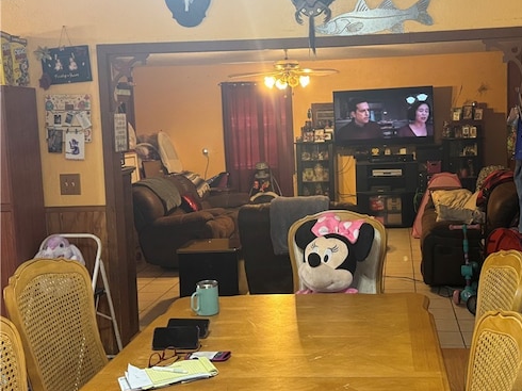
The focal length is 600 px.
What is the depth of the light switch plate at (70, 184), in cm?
371.5
